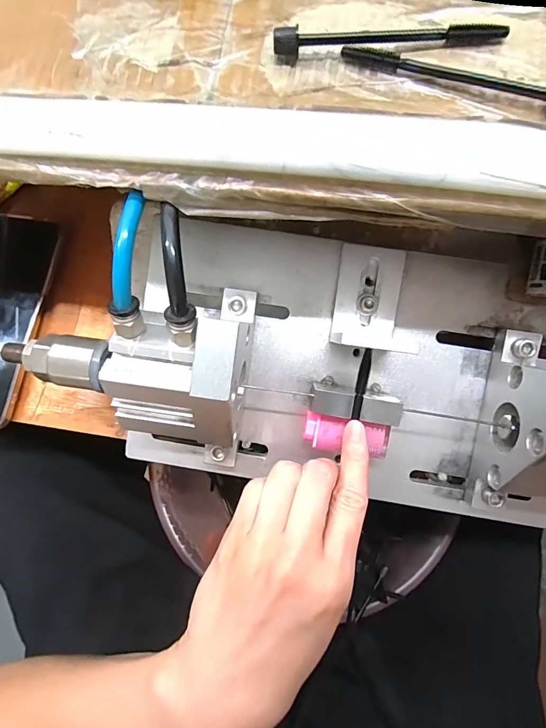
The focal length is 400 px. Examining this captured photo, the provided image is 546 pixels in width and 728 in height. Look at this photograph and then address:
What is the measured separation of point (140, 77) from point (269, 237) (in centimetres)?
10.2

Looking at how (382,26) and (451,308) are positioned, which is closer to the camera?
(382,26)

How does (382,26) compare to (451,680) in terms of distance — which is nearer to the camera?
(382,26)

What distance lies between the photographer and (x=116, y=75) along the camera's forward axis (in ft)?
0.610

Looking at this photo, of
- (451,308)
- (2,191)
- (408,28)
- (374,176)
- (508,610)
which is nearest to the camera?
(374,176)

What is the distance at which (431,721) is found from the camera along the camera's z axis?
1.053 ft

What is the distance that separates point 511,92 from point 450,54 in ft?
0.106

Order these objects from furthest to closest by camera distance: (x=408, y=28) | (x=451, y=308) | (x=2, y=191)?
(x=2, y=191)
(x=451, y=308)
(x=408, y=28)

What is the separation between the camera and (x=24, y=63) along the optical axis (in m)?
0.191

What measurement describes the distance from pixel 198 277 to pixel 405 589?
376mm

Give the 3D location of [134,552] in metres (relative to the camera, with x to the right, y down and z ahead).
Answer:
(-0.132, 0.179, 0.376)

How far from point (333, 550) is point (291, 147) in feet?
0.574

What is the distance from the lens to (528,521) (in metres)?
0.252

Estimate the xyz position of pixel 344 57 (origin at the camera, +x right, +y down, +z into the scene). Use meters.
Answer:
(0.032, -0.137, 0.178)

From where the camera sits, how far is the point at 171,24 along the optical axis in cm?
19.0

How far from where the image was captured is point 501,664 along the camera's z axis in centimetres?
36.8

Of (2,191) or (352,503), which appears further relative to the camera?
(2,191)

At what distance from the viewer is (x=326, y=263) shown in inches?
9.50

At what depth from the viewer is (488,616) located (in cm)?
38.8

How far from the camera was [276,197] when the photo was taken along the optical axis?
0.168m

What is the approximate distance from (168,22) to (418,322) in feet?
0.667

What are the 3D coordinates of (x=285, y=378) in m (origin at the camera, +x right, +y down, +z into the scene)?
(0.008, 0.009, 0.251)

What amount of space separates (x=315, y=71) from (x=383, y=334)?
0.455ft
